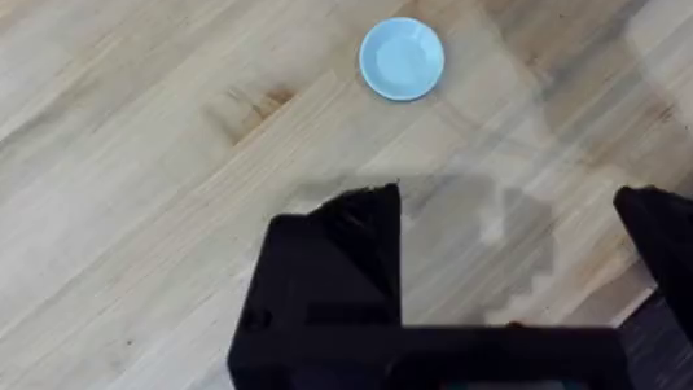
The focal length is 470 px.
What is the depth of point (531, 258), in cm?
43.9
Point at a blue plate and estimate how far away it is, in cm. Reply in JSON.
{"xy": [400, 51], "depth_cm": 44.6}
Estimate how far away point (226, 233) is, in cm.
42.3
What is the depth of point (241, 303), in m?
0.418
